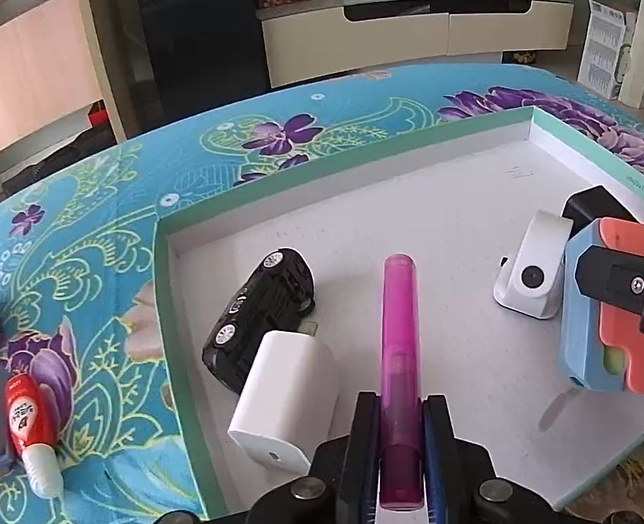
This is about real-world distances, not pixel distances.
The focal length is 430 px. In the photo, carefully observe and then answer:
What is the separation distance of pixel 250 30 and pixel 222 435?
1.212 meters

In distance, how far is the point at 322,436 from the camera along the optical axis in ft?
0.485

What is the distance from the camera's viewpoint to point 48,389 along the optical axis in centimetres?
20.9

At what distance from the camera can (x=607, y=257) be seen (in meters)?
0.122

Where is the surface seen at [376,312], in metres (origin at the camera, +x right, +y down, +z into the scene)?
(0.027, 0.025, 0.210)

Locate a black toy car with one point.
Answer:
[259,328]

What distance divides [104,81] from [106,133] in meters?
0.432

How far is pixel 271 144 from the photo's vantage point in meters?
0.345

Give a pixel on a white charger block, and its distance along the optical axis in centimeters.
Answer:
[284,395], 14.0 centimeters

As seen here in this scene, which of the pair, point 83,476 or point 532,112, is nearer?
point 83,476

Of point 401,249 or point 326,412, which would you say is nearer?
point 326,412

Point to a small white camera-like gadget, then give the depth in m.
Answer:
(532, 276), 0.167 m

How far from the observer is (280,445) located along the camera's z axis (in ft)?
0.435

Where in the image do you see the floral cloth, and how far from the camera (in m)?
(59, 233), 0.304 m

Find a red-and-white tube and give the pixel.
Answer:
[31,430]

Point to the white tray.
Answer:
(459, 191)

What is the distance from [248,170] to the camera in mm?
324

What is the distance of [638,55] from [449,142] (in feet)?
5.261

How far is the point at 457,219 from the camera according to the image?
25.2 cm

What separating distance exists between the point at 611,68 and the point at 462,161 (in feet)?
5.205

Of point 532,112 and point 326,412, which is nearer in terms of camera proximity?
point 326,412

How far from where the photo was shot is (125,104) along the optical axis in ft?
3.299

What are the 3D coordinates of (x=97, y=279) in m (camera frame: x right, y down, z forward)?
(-0.154, 0.009, 0.266)
